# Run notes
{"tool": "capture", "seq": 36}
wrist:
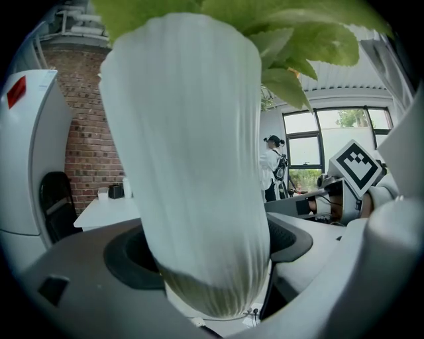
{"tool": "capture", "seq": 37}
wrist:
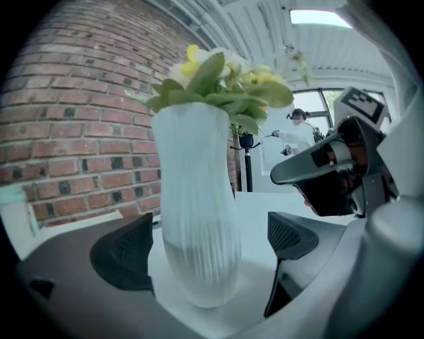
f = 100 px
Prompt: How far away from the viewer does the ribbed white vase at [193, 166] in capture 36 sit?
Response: 55 millimetres.

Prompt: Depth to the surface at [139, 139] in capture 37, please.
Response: 353 millimetres.

